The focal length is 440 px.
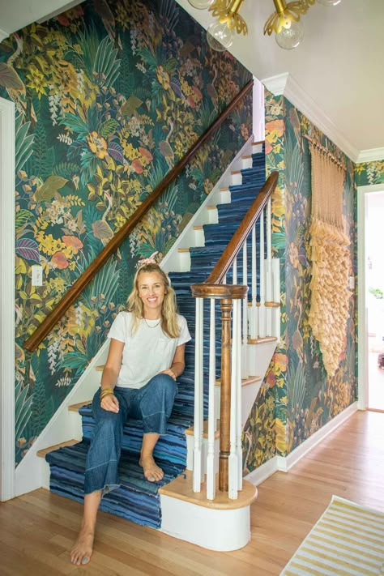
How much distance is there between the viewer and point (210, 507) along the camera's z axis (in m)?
1.73

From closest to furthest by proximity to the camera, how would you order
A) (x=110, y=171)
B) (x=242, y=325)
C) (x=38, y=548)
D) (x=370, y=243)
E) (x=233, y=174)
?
(x=38, y=548), (x=242, y=325), (x=110, y=171), (x=233, y=174), (x=370, y=243)

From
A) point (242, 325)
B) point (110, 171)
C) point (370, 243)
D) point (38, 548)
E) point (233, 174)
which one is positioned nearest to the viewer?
point (38, 548)

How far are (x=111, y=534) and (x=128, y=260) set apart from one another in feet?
5.52

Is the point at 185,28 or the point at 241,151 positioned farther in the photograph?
the point at 241,151

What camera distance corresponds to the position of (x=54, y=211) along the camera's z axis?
2441 mm

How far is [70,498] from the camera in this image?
219 centimetres

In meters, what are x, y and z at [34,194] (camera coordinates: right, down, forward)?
(-0.84, -0.50, 2.33)

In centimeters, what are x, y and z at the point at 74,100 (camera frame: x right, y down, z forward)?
(-69, -110, 257)

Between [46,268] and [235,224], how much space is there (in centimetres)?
167

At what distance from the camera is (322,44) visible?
92.2 inches

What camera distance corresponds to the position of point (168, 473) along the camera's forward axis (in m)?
2.01

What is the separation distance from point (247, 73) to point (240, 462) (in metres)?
4.10

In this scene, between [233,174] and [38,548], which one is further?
[233,174]

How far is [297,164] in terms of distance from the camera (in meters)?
2.92

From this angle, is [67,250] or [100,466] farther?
[67,250]

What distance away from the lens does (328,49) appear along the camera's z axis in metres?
2.40

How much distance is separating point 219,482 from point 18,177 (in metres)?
1.75

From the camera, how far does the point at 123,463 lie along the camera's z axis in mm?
2131

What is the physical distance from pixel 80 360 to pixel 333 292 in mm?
1969

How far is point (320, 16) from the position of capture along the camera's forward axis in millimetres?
2119

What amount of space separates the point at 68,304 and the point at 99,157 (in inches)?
38.2

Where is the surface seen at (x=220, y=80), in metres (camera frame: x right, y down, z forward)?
(0.27, -1.97, 4.16)
